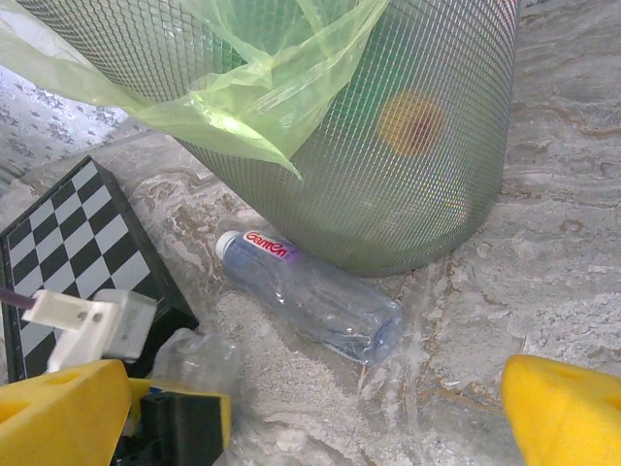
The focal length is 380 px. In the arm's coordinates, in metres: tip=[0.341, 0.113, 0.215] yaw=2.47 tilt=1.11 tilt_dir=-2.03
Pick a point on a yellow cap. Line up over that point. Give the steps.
Yellow cap: pixel (412, 120)
Going straight down, the gripper lands at: (441, 453)
Gap right in the image ≈ 0.037 m, ignoring height (the point only appears left of the landing spot because of the viewpoint)
Gap up in the image ≈ 0.120 m
Image right, in the arm's axes = (cos(yaw), sin(yaw)) = (cos(2.47), sin(2.47)) = (-0.783, 0.622)
Image up, in the arm's axes = (-sin(yaw), cos(yaw)) = (-0.622, -0.783)
Move = gap right × image right + gap up × image up = 0.037 × (-0.783, 0.622) + 0.120 × (-0.622, -0.783) = (-0.104, -0.071) m
Target = tip + move = (0.341, 0.113) + (-0.104, -0.071) = (0.237, 0.042) m
Distance to move = √((-0.104)² + (-0.071)²) = 0.126 m
Lined up before the move (within 0.02 m)? 0.126 ≥ 0.02, so no
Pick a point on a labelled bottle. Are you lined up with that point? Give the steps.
Labelled bottle: pixel (310, 289)
Going straight down, the gripper lands at: (441, 453)
Gap right in the image ≈ -0.064 m
Gap up in the image ≈ 0.104 m
Image right, in the arm's axes = (cos(yaw), sin(yaw)) = (cos(2.47), sin(2.47)) = (-0.783, 0.622)
Image up, in the arm's axes = (-sin(yaw), cos(yaw)) = (-0.622, -0.783)
Move = gap right × image right + gap up × image up = -0.064 × (-0.783, 0.622) + 0.104 × (-0.622, -0.783) = (-0.015, -0.121) m
Target = tip + move = (0.341, 0.113) + (-0.015, -0.121) = (0.326, -0.008) m
Distance to move = √((-0.015)² + (-0.121)²) = 0.122 m
Lined up (within 0.02 m)? 0.122 ≥ 0.02, so no
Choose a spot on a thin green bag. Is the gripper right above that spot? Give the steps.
Thin green bag: pixel (263, 87)
Going straight down, the gripper lands at: (441, 453)
Gap right in the image ≈ -0.007 m
Gap up in the image ≈ 0.094 m
Image right, in the arm's axes = (cos(yaw), sin(yaw)) = (cos(2.47), sin(2.47)) = (-0.783, 0.622)
Image up, in the arm's axes = (-sin(yaw), cos(yaw)) = (-0.622, -0.783)
Move = gap right × image right + gap up × image up = -0.007 × (-0.783, 0.622) + 0.094 × (-0.622, -0.783) = (-0.053, -0.078) m
Target = tip + move = (0.341, 0.113) + (-0.053, -0.078) = (0.288, 0.035) m
Distance to move = √((-0.053)² + (-0.078)²) = 0.094 m
Lined up (within 0.02 m)? 0.094 ≥ 0.02, so no
